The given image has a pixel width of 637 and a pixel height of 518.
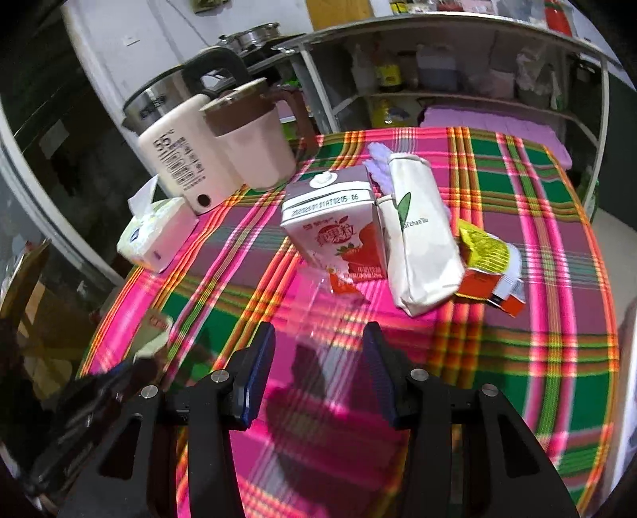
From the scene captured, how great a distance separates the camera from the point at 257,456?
11.4 cm

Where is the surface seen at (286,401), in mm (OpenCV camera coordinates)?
(-18, 81, 134)

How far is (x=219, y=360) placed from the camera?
167 millimetres

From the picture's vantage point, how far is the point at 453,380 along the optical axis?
0.108 meters

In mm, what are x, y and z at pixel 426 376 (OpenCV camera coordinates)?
(39, 39, 76)

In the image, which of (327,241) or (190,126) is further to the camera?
(190,126)

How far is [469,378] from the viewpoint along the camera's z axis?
0.105 m

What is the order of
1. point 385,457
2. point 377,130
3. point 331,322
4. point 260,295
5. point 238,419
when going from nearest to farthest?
point 238,419
point 385,457
point 331,322
point 260,295
point 377,130

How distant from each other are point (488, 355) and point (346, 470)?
10.0cm

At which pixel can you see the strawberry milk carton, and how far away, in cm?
(338, 227), 12.8 cm

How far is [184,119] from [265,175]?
0.136 meters

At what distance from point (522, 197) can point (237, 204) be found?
0.323 metres

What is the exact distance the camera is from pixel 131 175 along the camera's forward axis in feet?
5.248

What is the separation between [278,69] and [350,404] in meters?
1.027

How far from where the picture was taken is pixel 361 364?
0.441 feet

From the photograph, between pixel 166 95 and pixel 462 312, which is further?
pixel 166 95

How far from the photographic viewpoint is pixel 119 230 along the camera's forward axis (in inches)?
65.08

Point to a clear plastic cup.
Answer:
[319,315]

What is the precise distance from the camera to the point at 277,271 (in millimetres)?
204
